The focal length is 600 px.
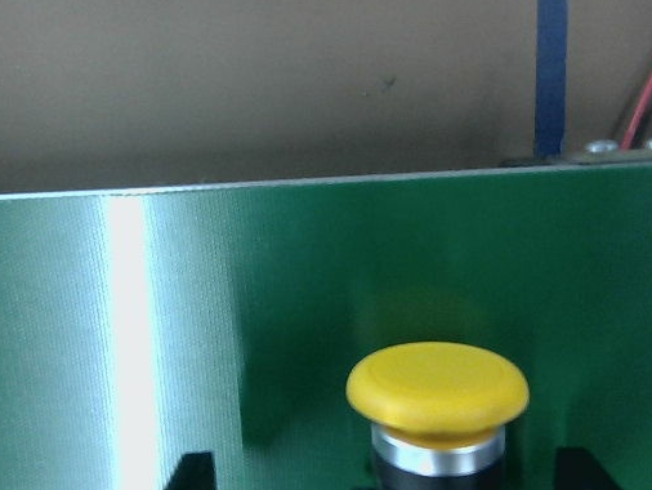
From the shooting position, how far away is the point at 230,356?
0.157 m

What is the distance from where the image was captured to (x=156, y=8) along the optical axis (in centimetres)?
21.8

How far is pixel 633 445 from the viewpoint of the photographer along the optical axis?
151mm

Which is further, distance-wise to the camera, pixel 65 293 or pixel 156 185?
pixel 156 185

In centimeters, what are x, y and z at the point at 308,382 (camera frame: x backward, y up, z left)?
(-15.6, -3.6, 0.5)

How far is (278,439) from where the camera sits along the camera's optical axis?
15.9cm

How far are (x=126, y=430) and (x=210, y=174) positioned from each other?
9.9 cm

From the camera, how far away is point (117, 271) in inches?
6.17

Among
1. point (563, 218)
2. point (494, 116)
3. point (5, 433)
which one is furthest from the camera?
point (494, 116)

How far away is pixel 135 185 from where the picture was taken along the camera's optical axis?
0.227 m

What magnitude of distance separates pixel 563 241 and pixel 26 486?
15.8 centimetres

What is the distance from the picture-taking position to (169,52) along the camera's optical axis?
0.220 m

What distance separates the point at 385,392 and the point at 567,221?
6.1 cm

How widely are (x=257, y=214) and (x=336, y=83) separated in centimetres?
8.4

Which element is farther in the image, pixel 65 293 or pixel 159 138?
pixel 159 138

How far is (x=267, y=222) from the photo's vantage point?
0.152 meters

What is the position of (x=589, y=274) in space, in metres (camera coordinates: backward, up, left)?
(-0.146, -0.007, -0.065)

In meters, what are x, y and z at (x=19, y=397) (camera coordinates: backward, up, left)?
(-0.164, -0.042, 0.083)

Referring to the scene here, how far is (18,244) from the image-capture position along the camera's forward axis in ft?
0.519

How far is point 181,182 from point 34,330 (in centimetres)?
8.3

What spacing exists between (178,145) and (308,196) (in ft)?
0.304

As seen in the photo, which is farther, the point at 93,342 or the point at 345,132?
the point at 345,132

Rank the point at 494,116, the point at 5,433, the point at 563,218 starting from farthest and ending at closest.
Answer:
the point at 494,116 → the point at 5,433 → the point at 563,218
